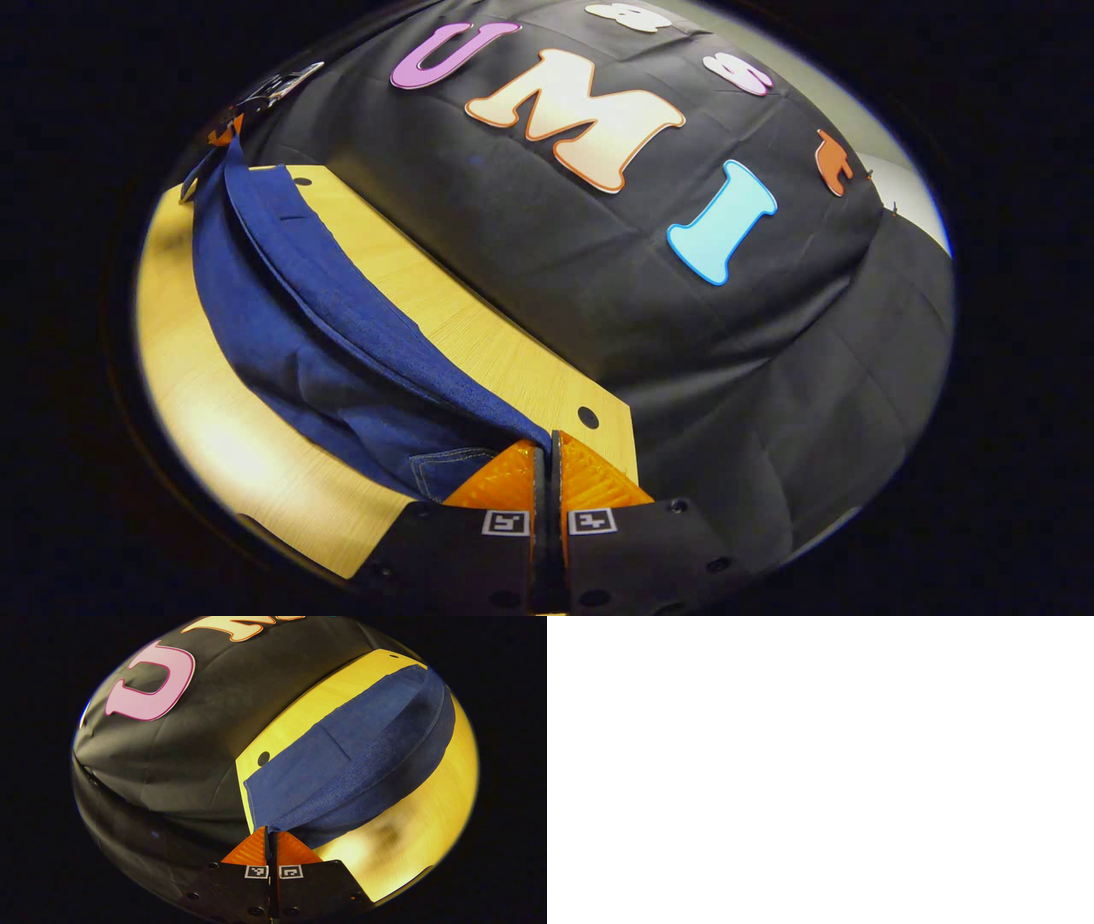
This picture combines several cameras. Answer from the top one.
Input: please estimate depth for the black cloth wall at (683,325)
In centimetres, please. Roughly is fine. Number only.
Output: 53
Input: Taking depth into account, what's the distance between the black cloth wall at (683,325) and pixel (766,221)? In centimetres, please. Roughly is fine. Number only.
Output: 34
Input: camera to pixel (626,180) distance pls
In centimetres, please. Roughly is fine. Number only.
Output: 42
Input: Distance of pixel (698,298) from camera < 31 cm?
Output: Nope
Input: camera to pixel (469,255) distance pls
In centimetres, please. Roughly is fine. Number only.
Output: 51
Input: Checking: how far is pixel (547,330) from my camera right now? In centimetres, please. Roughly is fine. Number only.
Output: 56
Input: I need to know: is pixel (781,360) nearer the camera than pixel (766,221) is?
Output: Nope
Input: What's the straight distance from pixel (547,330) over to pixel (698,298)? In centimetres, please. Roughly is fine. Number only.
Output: 33
